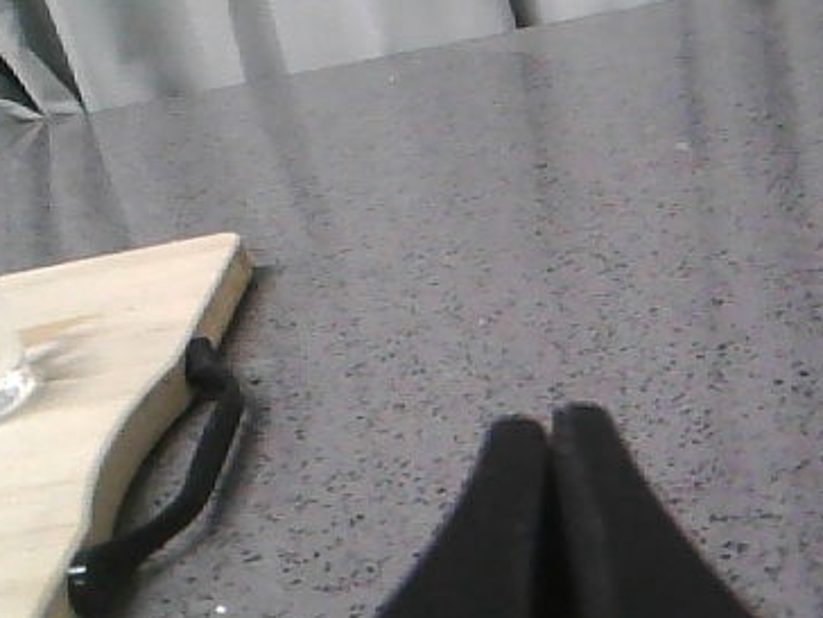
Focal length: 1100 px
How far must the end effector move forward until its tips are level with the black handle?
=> around 4.3in
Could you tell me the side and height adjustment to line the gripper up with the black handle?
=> 4.1in to the left / 3.9in down
